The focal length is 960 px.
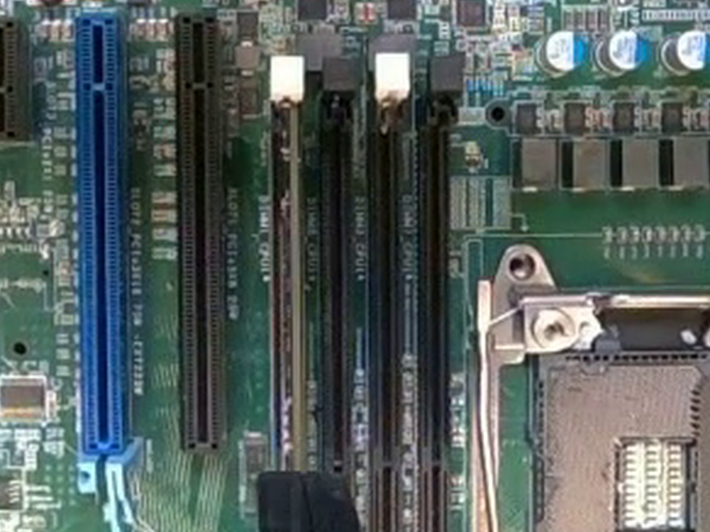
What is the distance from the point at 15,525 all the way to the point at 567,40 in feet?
0.510

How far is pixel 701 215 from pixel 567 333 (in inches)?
1.51

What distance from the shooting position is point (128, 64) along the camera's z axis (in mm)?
198

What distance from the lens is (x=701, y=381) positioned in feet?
0.703

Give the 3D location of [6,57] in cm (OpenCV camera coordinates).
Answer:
(-7.1, -4.3, 18.8)

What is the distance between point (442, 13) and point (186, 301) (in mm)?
81

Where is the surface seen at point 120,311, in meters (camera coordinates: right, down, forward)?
(-0.049, 0.009, 0.198)

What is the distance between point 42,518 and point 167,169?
0.081 metres

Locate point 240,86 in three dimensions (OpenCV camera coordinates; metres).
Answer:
(-0.024, -0.038, 0.201)

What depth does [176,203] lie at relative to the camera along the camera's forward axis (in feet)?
0.653

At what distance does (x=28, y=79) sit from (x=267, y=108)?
0.167 ft

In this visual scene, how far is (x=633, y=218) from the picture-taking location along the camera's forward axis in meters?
0.211

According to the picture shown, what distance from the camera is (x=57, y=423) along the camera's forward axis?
0.204m

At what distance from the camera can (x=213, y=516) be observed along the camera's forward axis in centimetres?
20.9

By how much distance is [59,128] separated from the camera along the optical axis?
0.198 metres

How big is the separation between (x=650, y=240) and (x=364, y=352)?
0.065 metres

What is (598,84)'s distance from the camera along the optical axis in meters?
0.208

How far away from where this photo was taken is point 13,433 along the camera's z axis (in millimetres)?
203
